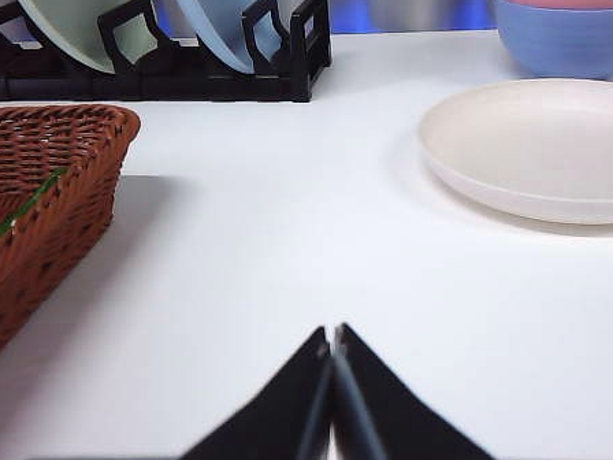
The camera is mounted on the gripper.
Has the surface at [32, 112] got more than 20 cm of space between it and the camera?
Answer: yes
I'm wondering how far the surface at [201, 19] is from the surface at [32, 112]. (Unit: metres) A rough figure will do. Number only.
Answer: 0.17
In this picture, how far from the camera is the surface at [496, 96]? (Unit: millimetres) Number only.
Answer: 489
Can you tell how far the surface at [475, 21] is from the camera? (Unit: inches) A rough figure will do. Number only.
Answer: 29
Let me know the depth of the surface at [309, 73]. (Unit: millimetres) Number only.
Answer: 608
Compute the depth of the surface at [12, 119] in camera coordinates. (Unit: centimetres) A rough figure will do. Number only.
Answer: 41
